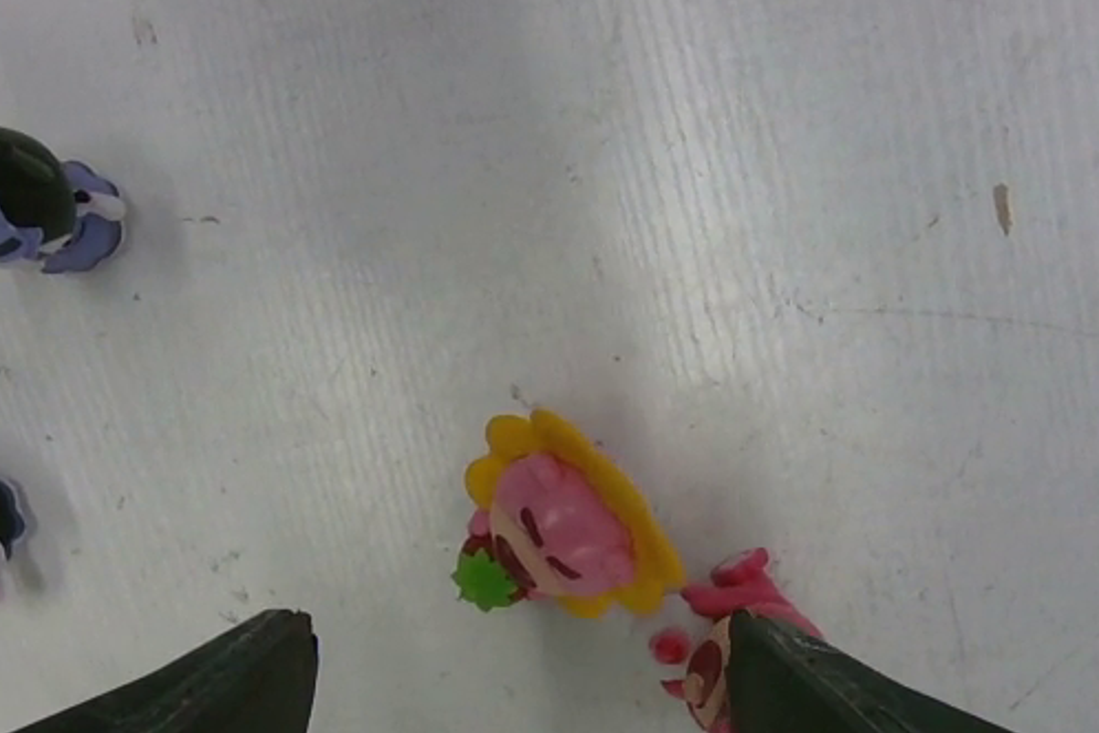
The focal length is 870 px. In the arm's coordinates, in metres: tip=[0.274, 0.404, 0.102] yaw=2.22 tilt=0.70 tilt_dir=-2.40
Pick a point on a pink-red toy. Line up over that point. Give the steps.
Pink-red toy: pixel (740, 583)
Going straight down, the gripper lands at: (524, 545)
Offset right in the picture ≈ 0.053 m
Offset up in the picture ≈ -0.018 m
Picture right, in the arm's axes = (cos(yaw), sin(yaw)) = (cos(2.22), sin(2.22)) = (-0.605, 0.797)
Picture up, in the arm's axes = (-sin(yaw), cos(yaw)) = (-0.797, -0.605)
Move = offset right * picture right + offset up * picture up = 0.053 * (-0.605, 0.797) + (-0.018) * (-0.797, -0.605) = (-0.018, 0.053) m
Goal = tip + move = (0.274, 0.404) + (-0.018, 0.053) = (0.256, 0.457) m
Length of the move = sqrt((-0.018)^2 + 0.053^2) = 0.056 m
Lined up already (within 0.02 m)? 0.056 >= 0.02, so no
